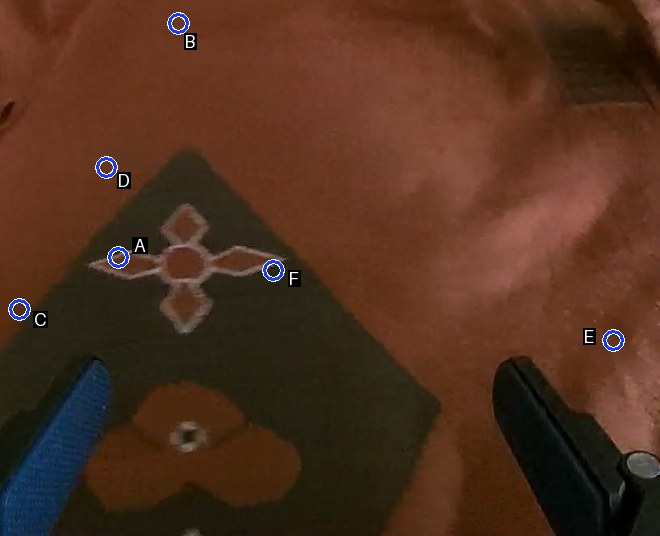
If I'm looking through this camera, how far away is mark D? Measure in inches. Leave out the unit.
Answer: 8.1
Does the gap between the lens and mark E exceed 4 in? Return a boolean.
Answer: true
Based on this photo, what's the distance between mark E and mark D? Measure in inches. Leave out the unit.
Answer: 9.4
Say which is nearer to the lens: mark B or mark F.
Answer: mark F
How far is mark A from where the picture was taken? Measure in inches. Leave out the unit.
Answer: 7.3
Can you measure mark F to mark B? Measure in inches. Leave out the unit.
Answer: 6.9
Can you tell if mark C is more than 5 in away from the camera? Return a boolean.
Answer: true
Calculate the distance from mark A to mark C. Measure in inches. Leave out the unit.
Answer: 1.8
